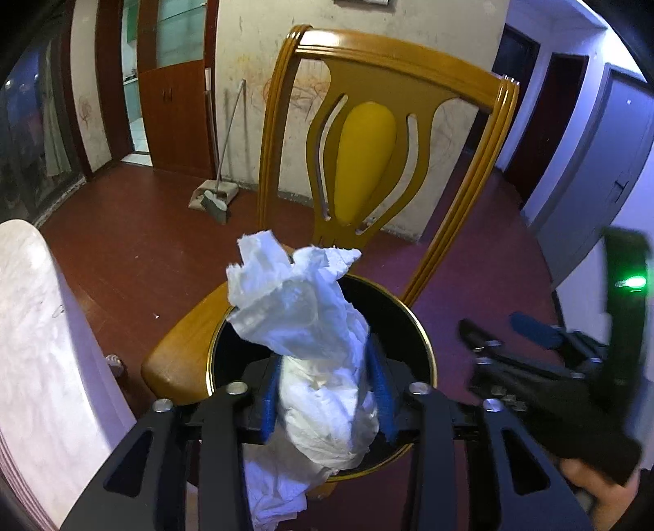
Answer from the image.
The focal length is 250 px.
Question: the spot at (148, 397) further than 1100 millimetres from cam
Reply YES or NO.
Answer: NO

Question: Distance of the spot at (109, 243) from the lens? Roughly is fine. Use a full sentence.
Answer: Relative to the camera, the spot at (109, 243) sits at a depth of 1106 millimetres.

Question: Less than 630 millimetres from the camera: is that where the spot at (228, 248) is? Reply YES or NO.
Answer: NO

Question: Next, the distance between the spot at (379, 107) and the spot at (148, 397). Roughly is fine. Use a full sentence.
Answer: The segment joining the spot at (379, 107) and the spot at (148, 397) has a length of 1113 millimetres.

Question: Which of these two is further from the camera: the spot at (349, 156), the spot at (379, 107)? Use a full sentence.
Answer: Out of the spot at (349, 156) and the spot at (379, 107), the one further from the camera is the spot at (349, 156).

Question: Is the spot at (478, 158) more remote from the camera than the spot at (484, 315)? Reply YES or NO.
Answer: NO

